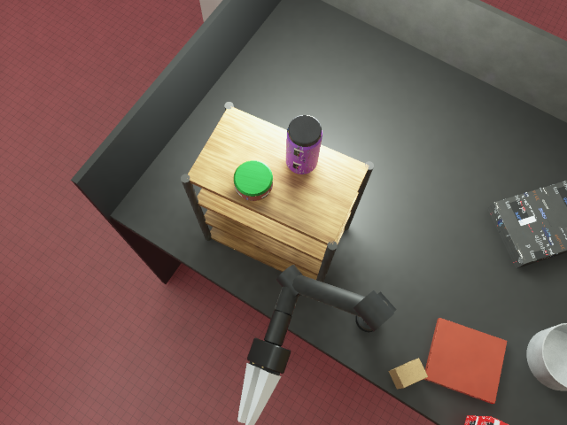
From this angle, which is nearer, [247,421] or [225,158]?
[247,421]

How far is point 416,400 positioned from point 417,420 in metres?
0.92

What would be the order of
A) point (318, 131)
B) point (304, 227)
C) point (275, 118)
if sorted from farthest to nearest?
point (275, 118)
point (304, 227)
point (318, 131)

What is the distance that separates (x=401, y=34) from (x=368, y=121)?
35.1 cm

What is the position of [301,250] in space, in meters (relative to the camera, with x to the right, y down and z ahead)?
(0.043, 0.089, 1.241)

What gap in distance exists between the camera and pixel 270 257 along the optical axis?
1.52 meters

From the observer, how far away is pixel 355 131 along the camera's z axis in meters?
1.68

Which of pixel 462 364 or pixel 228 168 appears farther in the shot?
pixel 462 364

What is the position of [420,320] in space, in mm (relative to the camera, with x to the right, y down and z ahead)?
(385, 306, 1473)

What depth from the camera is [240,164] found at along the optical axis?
1.17m

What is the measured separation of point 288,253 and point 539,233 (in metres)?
0.74

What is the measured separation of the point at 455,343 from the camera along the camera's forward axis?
143.2cm

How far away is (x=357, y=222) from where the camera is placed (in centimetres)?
157.4

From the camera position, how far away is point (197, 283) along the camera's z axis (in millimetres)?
2403

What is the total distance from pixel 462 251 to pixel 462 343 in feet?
0.90

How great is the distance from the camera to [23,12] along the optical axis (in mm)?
2930

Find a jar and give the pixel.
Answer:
(303, 143)

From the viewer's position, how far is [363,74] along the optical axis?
5.775ft
